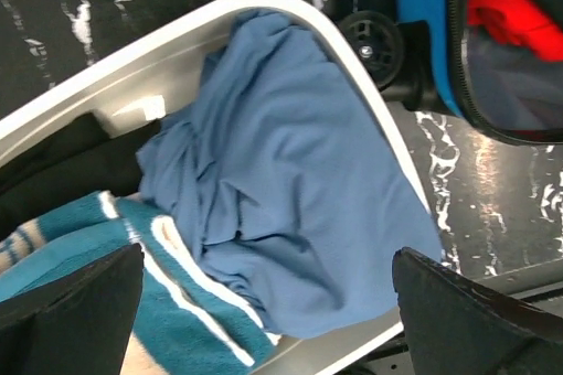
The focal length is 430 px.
(1) Across, is the light-blue garment located at 286,191 bigger than 10 centimeters?
Solution: Yes
(2) The teal-and-white towel or the light-blue garment located at 286,191, which one's closer?
Solution: The light-blue garment
(3) Depth to the red cloth, please. [cm]
Solution: 28.8 centimeters
(4) Distance from the light-blue garment located at 286,191 to the red cloth located at 499,8 in cm?
Solution: 19.7 centimeters
